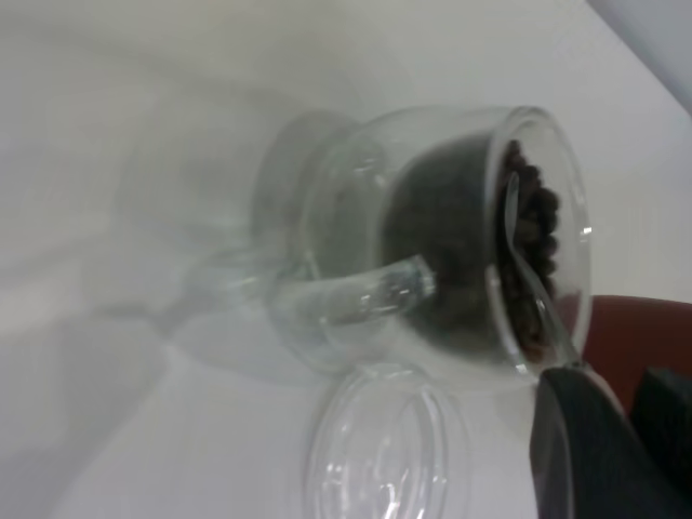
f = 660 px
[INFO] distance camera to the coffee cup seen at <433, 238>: 19.1 cm
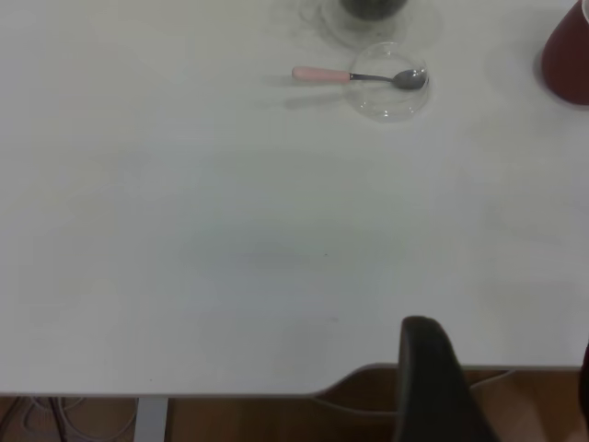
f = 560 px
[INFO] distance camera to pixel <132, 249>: 49.4 cm
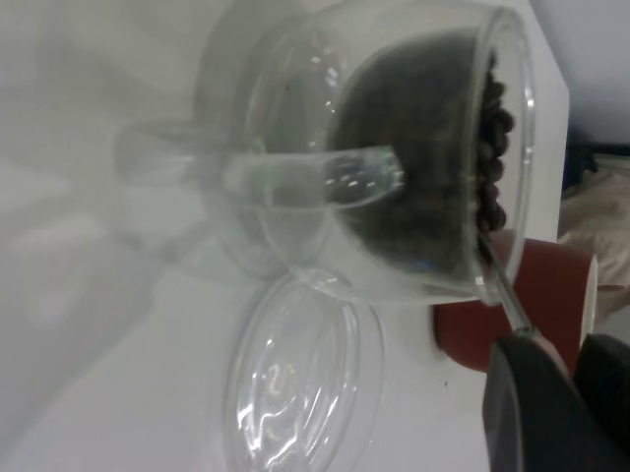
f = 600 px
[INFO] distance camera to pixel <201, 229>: 18.9 cm
